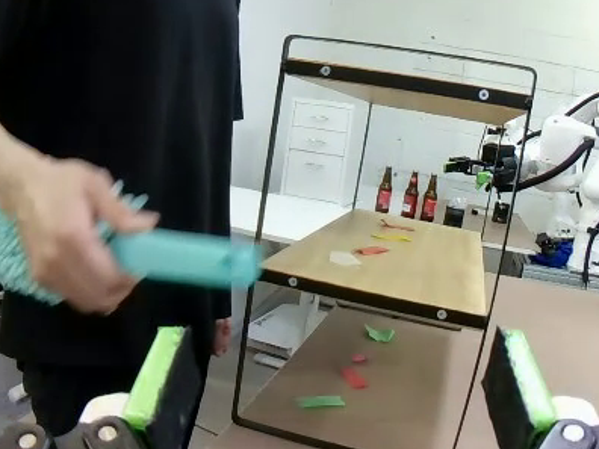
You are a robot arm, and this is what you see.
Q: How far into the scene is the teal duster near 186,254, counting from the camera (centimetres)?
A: 39.8
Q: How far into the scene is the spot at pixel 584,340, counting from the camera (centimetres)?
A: 82.6
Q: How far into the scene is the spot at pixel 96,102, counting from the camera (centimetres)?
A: 55.2
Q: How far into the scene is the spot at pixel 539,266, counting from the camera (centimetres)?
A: 217.5
